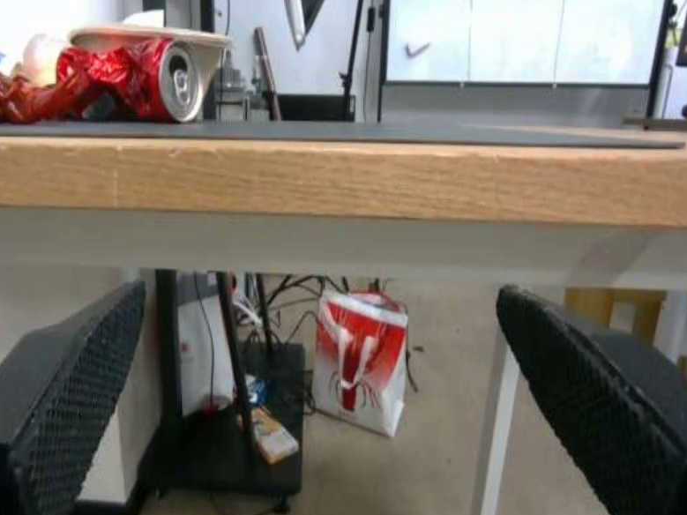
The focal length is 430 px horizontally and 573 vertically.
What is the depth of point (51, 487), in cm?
7.5
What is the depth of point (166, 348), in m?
1.08
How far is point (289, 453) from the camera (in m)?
1.15
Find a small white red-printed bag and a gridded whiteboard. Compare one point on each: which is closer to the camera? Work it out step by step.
Small white red-printed bag: pixel (362, 325), depth: about 134.8 cm
Gridded whiteboard: pixel (474, 19), depth: about 234.8 cm
Comparison: 134.8 < 234.8
Answer: small white red-printed bag
